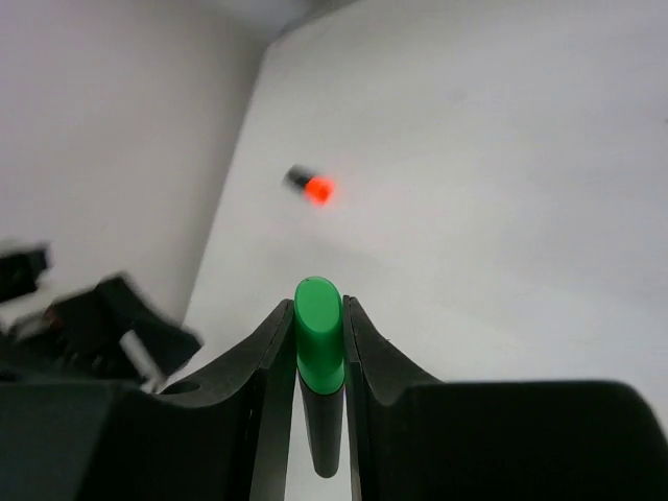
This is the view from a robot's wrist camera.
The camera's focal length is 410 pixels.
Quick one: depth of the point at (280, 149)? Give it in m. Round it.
Estimated at 0.64 meters.
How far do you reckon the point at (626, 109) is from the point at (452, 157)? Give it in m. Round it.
roughly 0.14 meters
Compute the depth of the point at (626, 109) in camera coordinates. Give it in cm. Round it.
I'd estimate 27 centimeters.
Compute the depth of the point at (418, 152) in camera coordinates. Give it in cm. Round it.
That's 41 centimeters.
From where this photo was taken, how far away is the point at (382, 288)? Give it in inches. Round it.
Somewhere near 16 inches.
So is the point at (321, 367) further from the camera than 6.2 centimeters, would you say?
Yep
